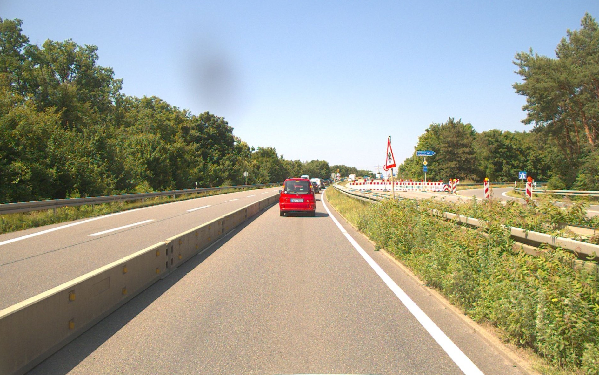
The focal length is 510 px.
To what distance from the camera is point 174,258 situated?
347 inches

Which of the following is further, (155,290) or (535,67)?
(535,67)

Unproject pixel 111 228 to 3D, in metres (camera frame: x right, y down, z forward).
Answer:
(-5.92, 1.24, 16.22)

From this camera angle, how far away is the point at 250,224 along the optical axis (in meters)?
18.3

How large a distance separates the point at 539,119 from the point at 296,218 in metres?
43.9

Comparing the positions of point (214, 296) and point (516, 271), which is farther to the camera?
point (214, 296)

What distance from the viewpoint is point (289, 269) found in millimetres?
9008

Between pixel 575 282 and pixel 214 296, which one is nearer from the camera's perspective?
pixel 575 282

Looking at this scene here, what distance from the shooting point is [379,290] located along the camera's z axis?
728 cm

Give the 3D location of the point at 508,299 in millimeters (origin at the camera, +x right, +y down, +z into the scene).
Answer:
(1942, 992, 4744)

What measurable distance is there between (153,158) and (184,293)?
40657mm

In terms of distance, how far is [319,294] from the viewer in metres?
7.07

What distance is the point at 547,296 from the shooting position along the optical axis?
4.37 m

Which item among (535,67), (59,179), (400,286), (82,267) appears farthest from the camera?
(535,67)

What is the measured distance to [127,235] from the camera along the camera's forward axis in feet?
47.1

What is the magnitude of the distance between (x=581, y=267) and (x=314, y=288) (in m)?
3.57

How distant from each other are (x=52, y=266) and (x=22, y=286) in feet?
6.39

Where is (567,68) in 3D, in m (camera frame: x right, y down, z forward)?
(22.91, -9.69, 43.52)

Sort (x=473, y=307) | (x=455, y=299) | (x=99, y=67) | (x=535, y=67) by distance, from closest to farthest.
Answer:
(x=473, y=307) → (x=455, y=299) → (x=535, y=67) → (x=99, y=67)

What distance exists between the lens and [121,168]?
38024 mm

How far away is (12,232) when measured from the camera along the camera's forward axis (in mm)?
15430

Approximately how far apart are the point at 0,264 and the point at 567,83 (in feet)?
146

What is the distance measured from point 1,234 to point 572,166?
49630 mm
